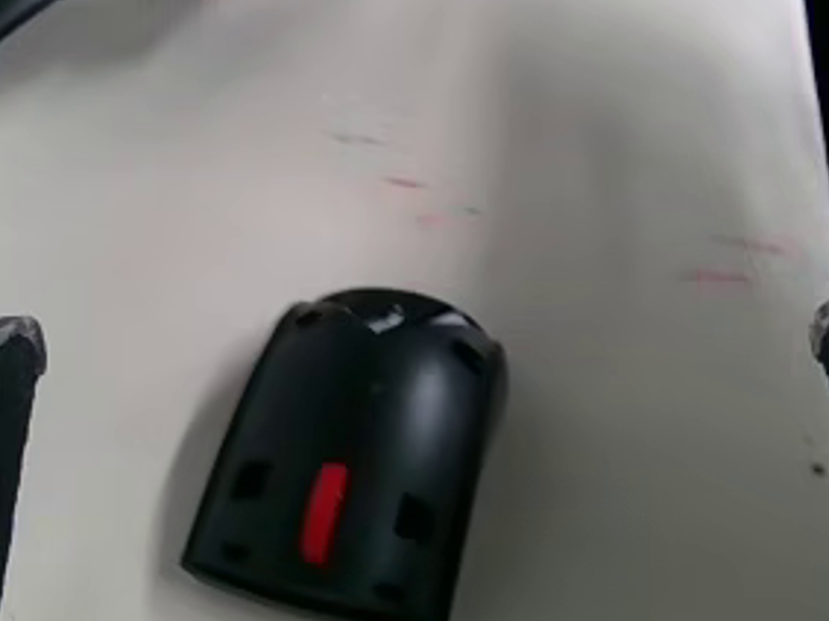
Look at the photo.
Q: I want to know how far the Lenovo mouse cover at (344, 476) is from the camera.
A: Approximately 244 millimetres
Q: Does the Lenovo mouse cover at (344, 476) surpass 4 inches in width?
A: No
